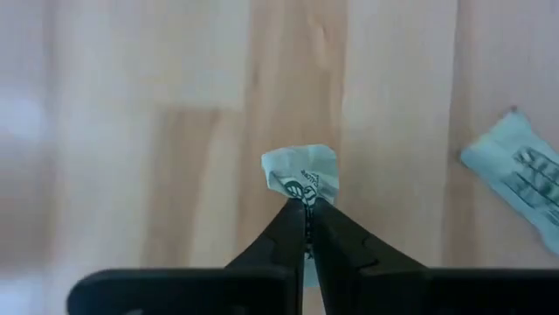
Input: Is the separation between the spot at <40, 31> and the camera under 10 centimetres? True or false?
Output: false
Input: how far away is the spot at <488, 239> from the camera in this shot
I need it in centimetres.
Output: 11.2 centimetres.
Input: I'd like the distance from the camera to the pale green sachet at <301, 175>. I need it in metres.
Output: About 0.114 metres.
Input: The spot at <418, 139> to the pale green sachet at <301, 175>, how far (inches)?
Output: Just about 2.0 inches.
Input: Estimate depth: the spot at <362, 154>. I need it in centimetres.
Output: 11.8 centimetres or so.
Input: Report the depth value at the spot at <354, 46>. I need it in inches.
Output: 4.7 inches from the camera.
